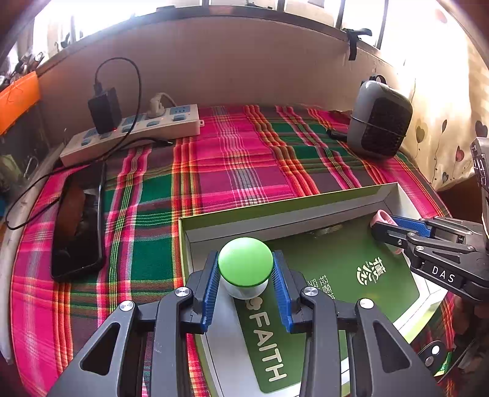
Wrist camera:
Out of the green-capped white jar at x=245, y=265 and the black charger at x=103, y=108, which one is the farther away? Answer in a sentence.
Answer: Of the green-capped white jar at x=245, y=265 and the black charger at x=103, y=108, the more distant from the viewpoint is the black charger.
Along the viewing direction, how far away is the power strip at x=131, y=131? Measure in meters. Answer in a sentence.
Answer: The power strip at x=131, y=131 has a depth from the camera of 0.224 m.
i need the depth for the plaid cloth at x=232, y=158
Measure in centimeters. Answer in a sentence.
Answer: The z-distance from the camera to the plaid cloth at x=232, y=158 is 22.7 cm.
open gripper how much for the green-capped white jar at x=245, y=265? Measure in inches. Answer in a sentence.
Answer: From the image, the width of the green-capped white jar at x=245, y=265 is estimated at 1.3 in.
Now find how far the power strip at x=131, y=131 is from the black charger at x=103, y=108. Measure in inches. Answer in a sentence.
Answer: In the real scene, the black charger at x=103, y=108 and the power strip at x=131, y=131 are separated by 2.5 in, point to point.
